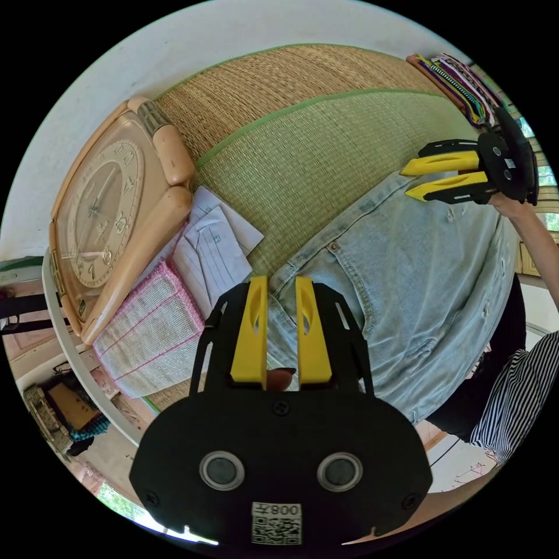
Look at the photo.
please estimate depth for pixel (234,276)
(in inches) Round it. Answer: Approx. 8 inches
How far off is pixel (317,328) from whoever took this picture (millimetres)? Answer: Approx. 83 millimetres
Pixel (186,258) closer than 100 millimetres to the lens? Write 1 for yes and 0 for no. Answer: 0
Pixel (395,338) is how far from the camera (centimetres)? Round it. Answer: Approx. 21 centimetres
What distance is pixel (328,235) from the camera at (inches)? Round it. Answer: Approx. 8 inches
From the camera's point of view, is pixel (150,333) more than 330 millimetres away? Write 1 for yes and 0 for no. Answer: 0
